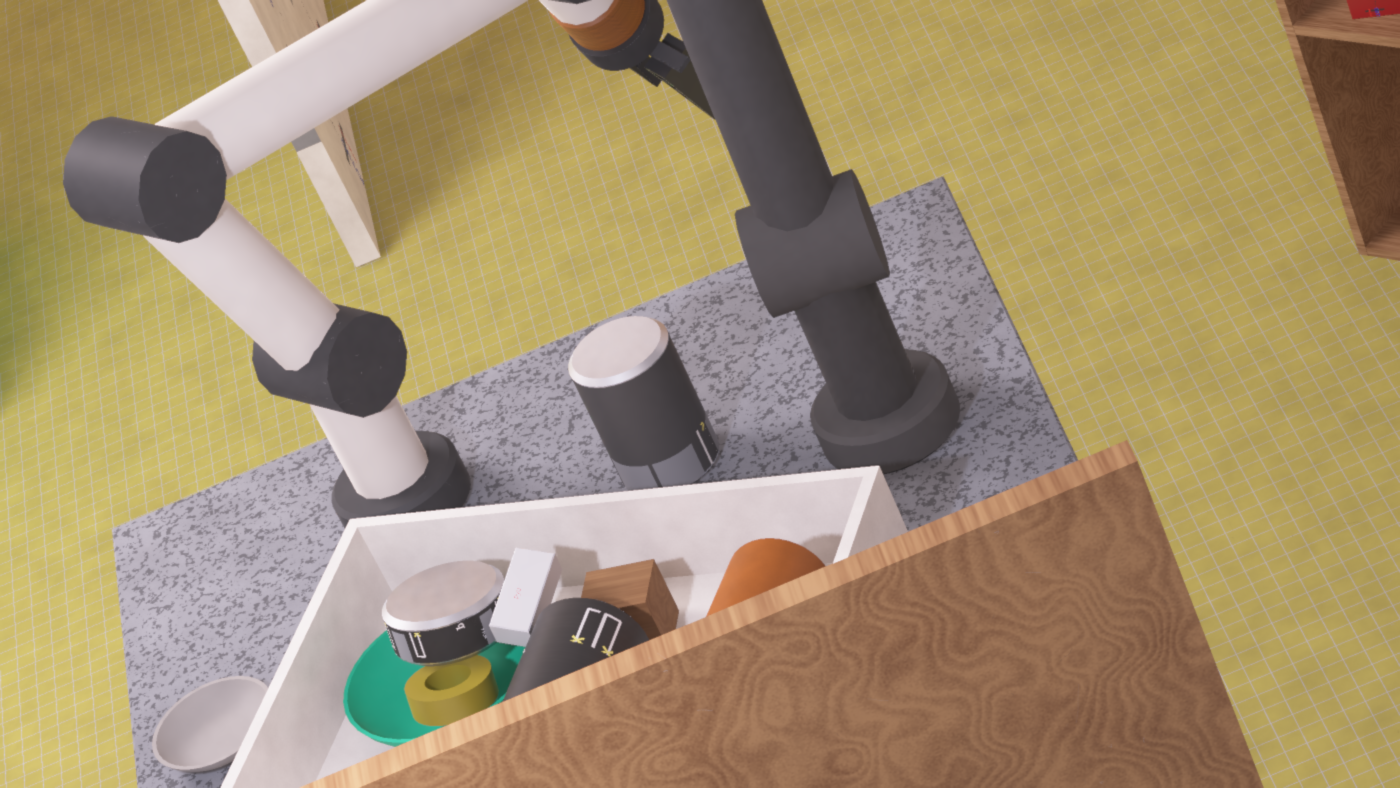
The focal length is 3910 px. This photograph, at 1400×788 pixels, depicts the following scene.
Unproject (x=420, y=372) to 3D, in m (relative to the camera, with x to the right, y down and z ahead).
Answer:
(-0.334, -0.026, 4.665)

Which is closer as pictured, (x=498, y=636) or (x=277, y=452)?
(x=498, y=636)

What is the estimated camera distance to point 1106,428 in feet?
13.481

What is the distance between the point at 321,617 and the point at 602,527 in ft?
0.659

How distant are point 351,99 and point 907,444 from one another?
17.52 inches

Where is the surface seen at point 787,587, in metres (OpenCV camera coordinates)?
(0.046, 0.101, 2.046)

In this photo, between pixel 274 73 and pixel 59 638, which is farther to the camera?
pixel 59 638

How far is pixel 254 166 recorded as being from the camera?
519.7cm

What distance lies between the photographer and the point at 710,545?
8.606 feet

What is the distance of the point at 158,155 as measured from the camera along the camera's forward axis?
2.559 meters

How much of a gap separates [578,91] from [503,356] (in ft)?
1.792

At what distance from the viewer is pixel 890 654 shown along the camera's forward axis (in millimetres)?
2062

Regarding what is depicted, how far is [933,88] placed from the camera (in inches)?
186.74

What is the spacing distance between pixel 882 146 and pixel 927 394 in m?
2.052

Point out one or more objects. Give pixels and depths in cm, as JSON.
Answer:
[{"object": "box", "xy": [524, 595], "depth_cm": 257.5}]

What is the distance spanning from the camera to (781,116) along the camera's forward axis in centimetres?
253.7

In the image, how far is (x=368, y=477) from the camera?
278.2 centimetres
